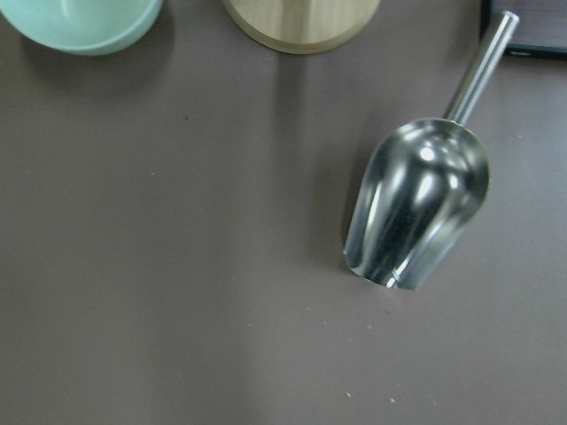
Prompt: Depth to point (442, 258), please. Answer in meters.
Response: 0.371 meters

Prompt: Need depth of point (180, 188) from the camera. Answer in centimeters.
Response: 36.4 centimeters

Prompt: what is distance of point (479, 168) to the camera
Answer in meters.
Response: 0.329 meters

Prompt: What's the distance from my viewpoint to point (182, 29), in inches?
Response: 14.4 inches

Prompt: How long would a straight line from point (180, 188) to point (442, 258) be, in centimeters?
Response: 24.4 centimeters

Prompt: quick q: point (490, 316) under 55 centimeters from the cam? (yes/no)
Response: yes

